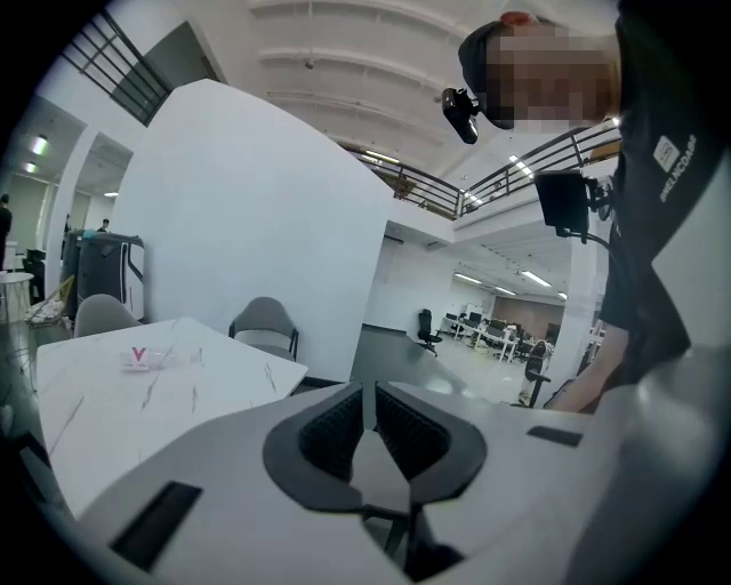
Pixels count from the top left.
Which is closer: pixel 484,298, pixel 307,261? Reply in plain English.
Pixel 307,261, it seems.
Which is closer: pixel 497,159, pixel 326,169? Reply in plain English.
Pixel 326,169, it seems.
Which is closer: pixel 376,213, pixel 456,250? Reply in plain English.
Pixel 376,213, it seems.
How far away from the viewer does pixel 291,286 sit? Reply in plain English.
Looks like 4.6 feet.
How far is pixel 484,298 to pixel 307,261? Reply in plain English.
Approximately 19.5 feet.
